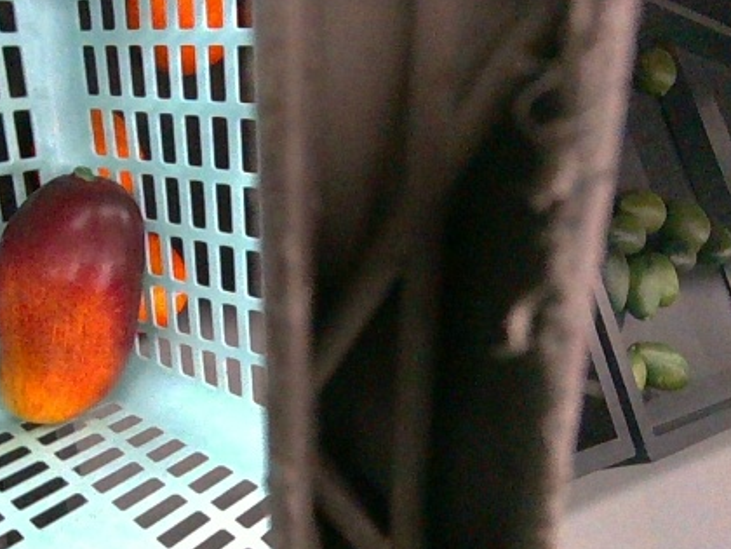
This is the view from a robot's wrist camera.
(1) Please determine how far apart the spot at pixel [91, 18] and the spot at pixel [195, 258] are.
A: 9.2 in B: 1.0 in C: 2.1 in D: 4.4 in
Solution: D: 4.4 in
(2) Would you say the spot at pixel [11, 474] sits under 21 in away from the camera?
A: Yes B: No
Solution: A: Yes
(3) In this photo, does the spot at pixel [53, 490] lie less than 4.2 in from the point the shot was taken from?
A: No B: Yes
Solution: A: No
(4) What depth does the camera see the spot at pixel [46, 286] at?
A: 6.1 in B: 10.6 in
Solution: B: 10.6 in
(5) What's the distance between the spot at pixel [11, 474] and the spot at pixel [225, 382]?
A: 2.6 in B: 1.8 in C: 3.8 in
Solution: C: 3.8 in
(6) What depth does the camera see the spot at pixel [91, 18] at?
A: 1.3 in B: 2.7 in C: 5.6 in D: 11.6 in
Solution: D: 11.6 in
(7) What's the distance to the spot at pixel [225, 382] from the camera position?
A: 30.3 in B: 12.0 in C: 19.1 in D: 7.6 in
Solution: B: 12.0 in
